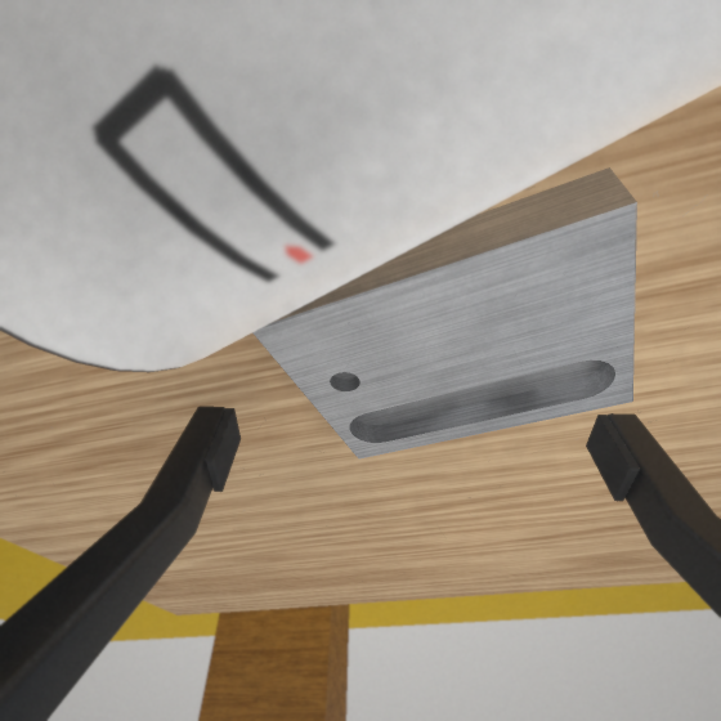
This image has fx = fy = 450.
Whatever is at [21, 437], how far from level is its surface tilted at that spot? around 0°
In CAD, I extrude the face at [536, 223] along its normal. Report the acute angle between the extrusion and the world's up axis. around 90°
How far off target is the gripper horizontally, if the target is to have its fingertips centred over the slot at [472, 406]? around 36 millimeters
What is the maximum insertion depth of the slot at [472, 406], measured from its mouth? around 8 millimeters
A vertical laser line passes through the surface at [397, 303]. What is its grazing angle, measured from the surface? around 90°
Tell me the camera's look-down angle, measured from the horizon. around 42°
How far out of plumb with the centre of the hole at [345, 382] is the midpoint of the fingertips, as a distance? around 23 millimeters
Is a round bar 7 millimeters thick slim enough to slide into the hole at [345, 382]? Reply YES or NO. YES
